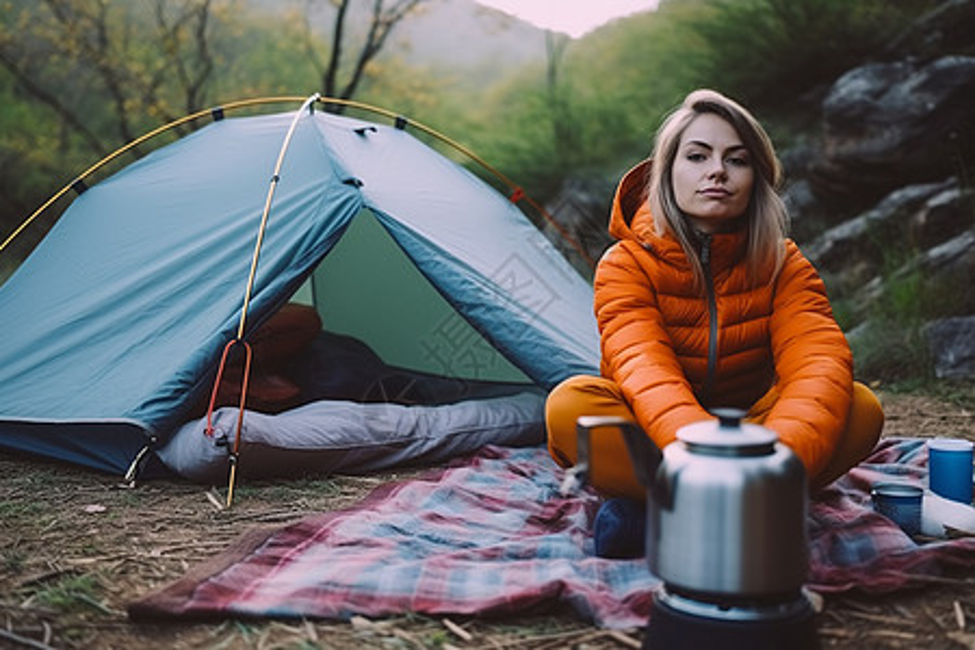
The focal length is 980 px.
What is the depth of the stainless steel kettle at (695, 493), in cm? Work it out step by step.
Edge pixels: (579, 462), (802, 462)
True span: about 30.8 cm
Apparent span = 802 - 579 = 223 px
Depth = focal length * true span / apparent span = 980 * 30.8 / 223 = 135.4 cm
